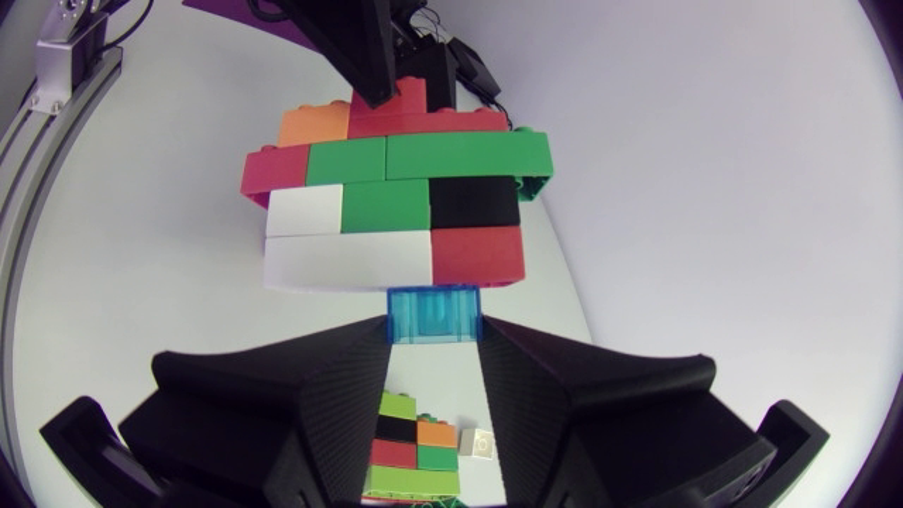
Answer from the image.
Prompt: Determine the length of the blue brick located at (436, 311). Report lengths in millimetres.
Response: 31 mm

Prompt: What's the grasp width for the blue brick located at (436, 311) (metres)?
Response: 0.019 m

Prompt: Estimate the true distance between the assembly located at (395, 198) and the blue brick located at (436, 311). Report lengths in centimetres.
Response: 4.1 cm

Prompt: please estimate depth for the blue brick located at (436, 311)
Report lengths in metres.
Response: 0.104 m

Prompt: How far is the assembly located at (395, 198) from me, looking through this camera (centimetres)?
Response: 11.1 cm

